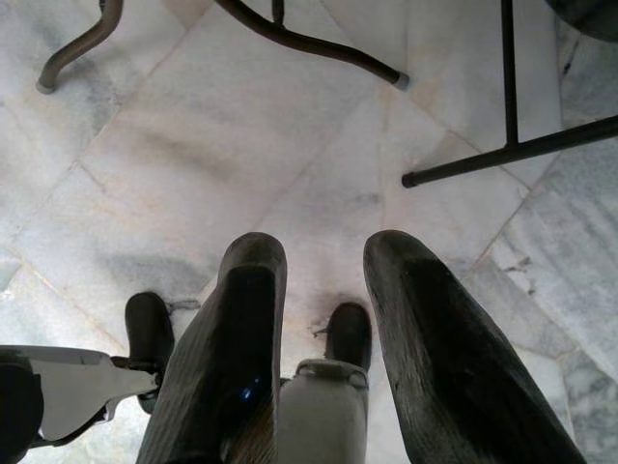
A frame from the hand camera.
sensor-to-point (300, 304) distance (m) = 0.65
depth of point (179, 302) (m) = 0.65
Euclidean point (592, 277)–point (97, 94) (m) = 0.91
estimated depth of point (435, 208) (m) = 0.66
